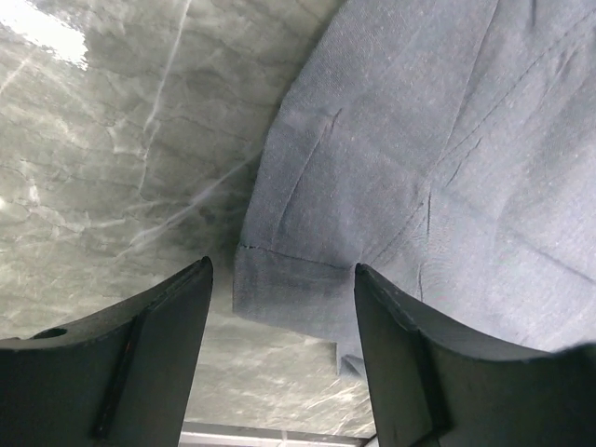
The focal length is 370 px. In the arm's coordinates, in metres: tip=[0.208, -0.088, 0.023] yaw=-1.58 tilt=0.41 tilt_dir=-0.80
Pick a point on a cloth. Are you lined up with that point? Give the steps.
Cloth: pixel (429, 155)
Where the gripper would land: (273, 247)
Gap right in the image ≈ 0.067 m
Gap up in the image ≈ 0.038 m
Image right, in the arm's axes = (cos(yaw), sin(yaw)) = (cos(-1.58), sin(-1.58)) = (-0.009, -1.000)
Image up, in the arm's axes = (-sin(yaw), cos(yaw)) = (1.000, -0.009)
Move = gap right × image right + gap up × image up = 0.067 × (-0.009, -1.000) + 0.038 × (1.000, -0.009) = (0.037, -0.067) m
Target = tip + move = (0.208, -0.088) + (0.037, -0.067) = (0.245, -0.155) m
Length of the move = √(0.037² + (-0.067)²) = 0.077 m
Lined up (within 0.02 m)? 0.077 ≥ 0.02, so no
